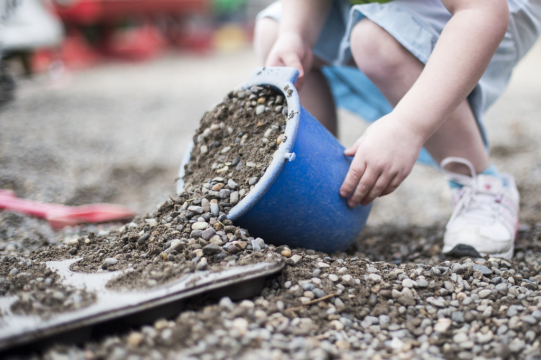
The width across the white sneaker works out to 8 centimeters.
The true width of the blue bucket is 18 centimeters.
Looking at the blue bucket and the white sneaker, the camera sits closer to the blue bucket.
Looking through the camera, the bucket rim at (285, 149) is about 59 centimeters away.
